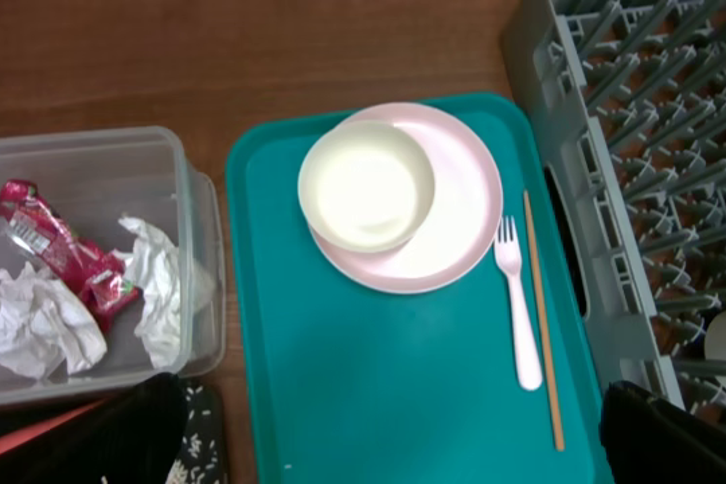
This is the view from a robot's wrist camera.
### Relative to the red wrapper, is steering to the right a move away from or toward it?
away from

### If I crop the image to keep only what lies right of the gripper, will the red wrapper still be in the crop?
no

